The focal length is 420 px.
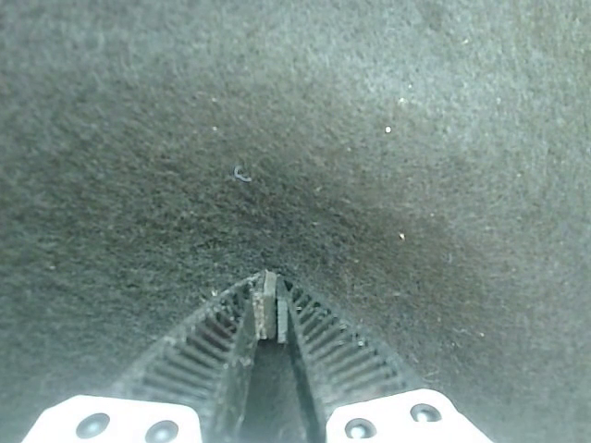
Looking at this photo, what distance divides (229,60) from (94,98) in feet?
0.14

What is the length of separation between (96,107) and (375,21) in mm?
90

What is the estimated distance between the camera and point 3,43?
12.5cm

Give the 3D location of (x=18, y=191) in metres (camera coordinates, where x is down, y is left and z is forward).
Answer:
(-0.009, 0.082, 0.126)

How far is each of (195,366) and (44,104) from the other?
9.2 centimetres

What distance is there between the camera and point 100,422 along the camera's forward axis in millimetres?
75

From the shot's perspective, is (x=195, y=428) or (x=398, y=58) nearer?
(x=195, y=428)

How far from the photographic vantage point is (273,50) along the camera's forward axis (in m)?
0.13

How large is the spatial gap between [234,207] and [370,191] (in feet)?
0.14

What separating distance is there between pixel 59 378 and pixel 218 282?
5.5 centimetres

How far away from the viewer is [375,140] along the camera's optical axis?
0.13 m

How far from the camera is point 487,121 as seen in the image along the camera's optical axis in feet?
0.45

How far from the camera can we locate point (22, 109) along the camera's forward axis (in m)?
0.13

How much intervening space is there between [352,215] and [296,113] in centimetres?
3.7

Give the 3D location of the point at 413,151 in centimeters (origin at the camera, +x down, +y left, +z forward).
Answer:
(-2.3, -3.8, 13.3)

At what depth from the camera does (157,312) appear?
5.10 inches

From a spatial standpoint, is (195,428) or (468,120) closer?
(195,428)

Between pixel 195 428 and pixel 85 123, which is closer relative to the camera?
pixel 195 428

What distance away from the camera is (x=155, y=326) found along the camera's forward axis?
13.0cm

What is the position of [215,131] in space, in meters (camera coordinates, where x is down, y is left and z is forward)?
(-0.027, 0.024, 0.128)

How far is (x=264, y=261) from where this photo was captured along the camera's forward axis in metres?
0.14
